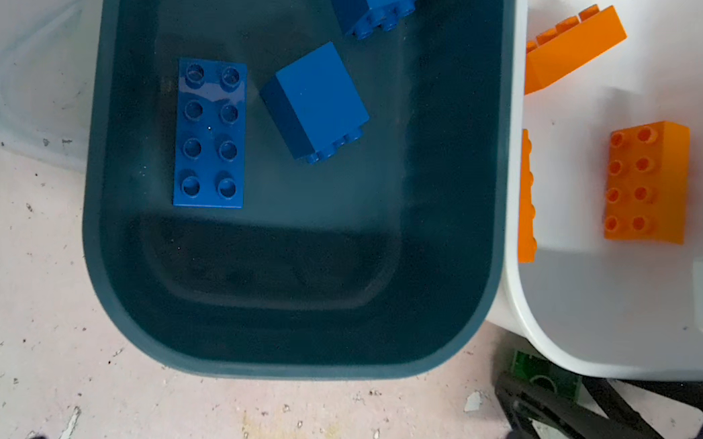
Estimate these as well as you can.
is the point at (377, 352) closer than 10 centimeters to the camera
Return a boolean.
false
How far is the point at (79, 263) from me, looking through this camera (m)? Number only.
0.193
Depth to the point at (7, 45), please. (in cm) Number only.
18.1
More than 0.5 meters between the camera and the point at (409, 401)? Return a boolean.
false
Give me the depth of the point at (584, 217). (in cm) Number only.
30.5
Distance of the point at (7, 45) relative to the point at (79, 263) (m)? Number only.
0.100
